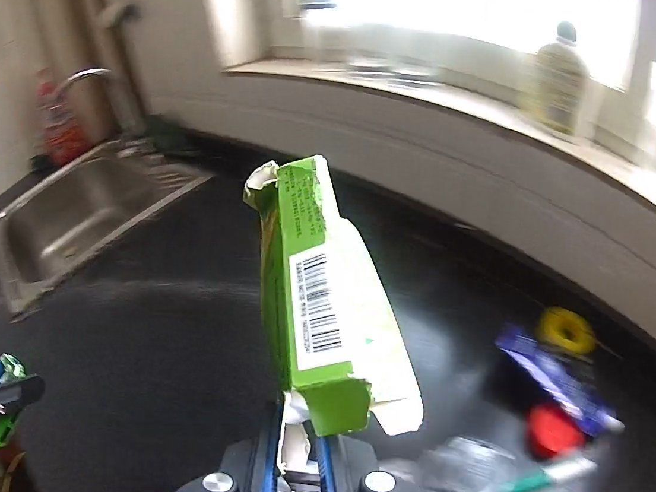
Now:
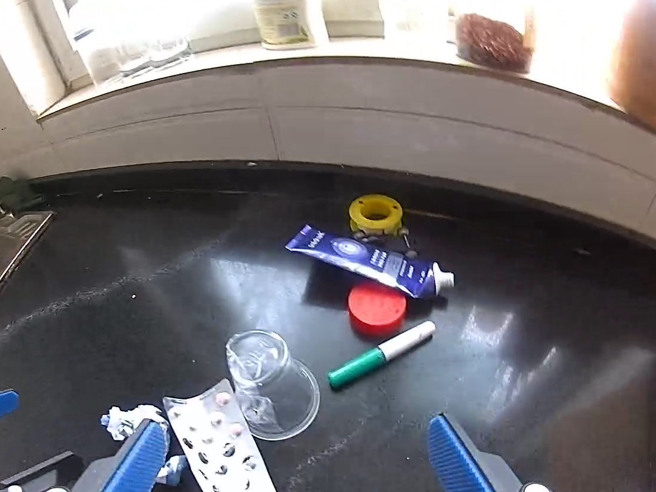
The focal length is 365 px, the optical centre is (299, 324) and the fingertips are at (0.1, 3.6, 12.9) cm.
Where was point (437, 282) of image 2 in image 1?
[608, 426]
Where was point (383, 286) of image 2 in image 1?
[564, 413]
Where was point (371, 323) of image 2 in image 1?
[546, 447]
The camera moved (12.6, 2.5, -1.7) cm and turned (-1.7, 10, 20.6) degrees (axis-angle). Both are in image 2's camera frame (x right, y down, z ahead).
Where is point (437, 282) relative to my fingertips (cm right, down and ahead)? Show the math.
In image 1: (608, 426)
Lens distortion: too large to triangulate
Depth by eye ≈ 29.7 cm
Right of the camera ≈ 11.9 cm
Down from the camera ≈ -3.6 cm
Offset = (right, down, depth) - fingertips = (11.9, -3.6, 29.7) - (0.1, 3.6, 12.9) = (11.8, -7.2, 16.8) cm
Between the fingers? no
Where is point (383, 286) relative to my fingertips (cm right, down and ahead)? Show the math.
In image 1: (564, 413)
Lens distortion: too large to triangulate
Depth by eye ≈ 31.3 cm
Right of the camera ≈ 7.4 cm
Down from the camera ≈ -3.3 cm
Offset = (right, down, depth) - fingertips = (7.4, -3.3, 31.3) - (0.1, 3.6, 12.9) = (7.3, -6.9, 18.4) cm
Between the fingers? no
